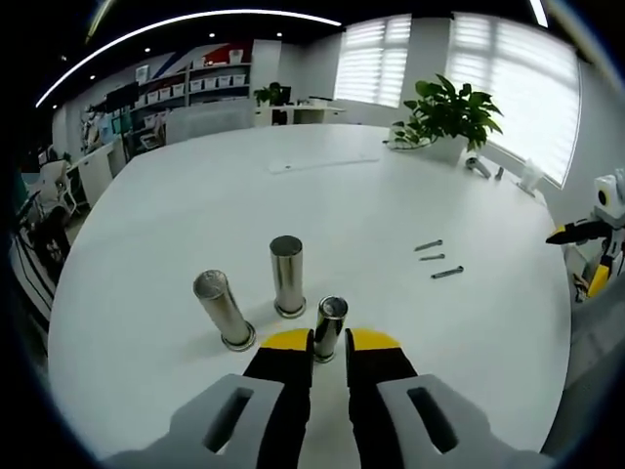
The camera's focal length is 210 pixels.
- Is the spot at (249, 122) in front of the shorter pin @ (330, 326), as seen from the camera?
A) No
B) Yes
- A)
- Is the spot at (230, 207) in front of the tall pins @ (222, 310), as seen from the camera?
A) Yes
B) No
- B)
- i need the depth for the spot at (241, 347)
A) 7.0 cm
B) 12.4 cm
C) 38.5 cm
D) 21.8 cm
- B)
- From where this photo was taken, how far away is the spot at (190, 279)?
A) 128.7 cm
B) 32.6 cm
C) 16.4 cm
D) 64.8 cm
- C)
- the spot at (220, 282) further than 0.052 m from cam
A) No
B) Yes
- B)
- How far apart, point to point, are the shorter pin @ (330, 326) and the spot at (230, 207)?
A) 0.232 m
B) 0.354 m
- A)
